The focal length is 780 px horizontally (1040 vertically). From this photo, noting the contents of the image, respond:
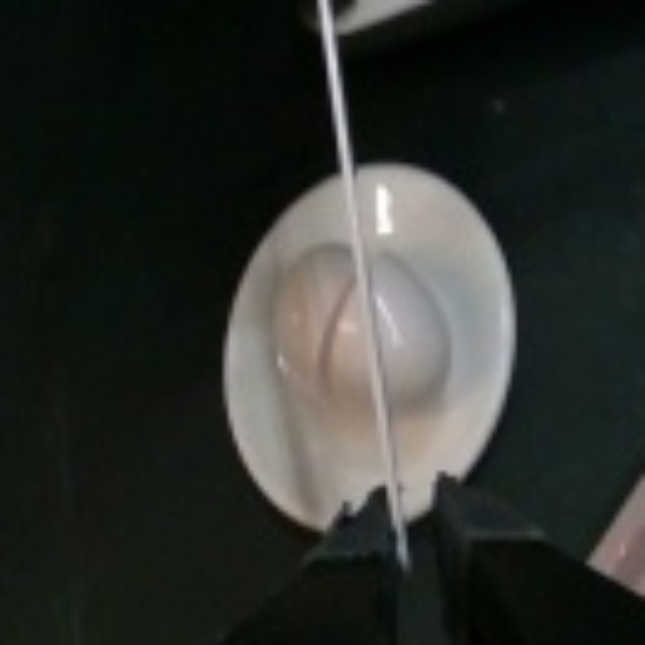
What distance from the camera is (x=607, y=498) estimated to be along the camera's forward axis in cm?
26.8

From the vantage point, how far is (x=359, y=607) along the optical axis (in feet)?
0.315

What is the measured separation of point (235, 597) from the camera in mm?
309

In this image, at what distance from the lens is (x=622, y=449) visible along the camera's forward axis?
0.271 meters

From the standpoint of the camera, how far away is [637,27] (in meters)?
0.324
